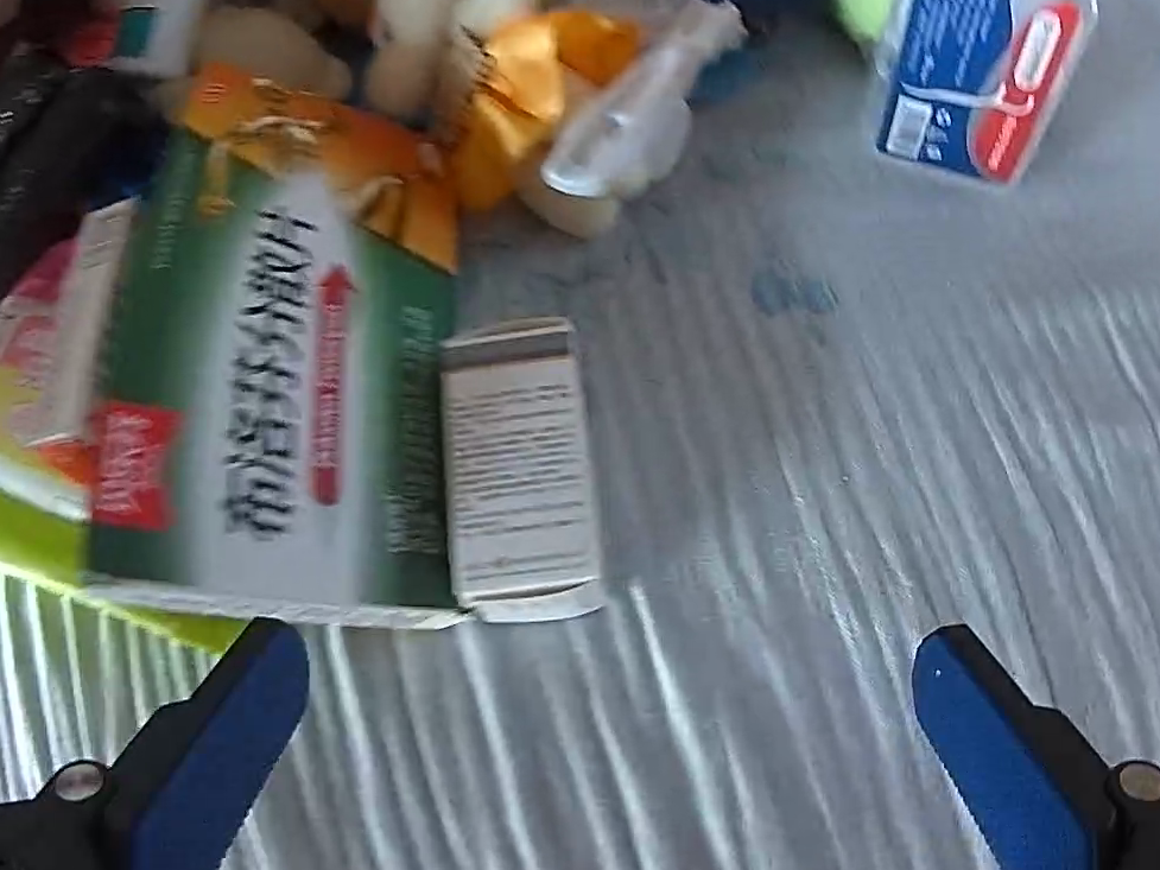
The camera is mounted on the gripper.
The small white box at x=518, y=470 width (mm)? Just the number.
32

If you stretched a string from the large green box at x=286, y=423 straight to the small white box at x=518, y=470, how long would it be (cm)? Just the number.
5.0

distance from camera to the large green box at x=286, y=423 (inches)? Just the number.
5.6

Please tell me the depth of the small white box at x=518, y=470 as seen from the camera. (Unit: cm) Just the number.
15.3

